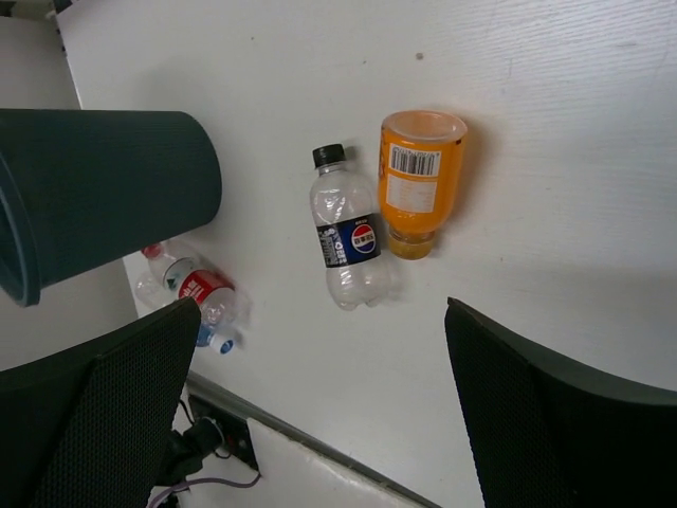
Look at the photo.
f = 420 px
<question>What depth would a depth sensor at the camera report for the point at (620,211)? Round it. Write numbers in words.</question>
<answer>twenty-eight centimetres</answer>
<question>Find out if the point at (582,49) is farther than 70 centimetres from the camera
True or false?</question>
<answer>false</answer>
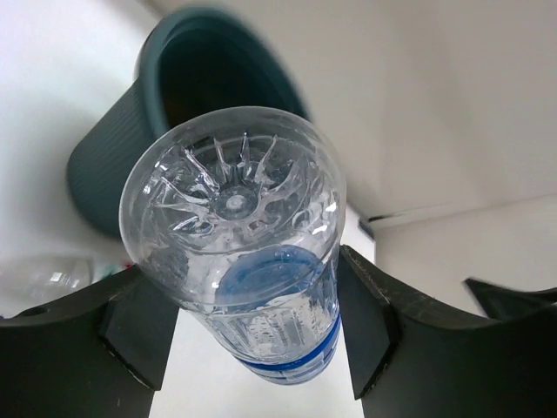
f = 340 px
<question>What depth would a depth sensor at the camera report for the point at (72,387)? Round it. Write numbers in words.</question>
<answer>seven centimetres</answer>
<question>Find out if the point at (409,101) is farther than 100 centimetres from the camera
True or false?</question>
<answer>false</answer>
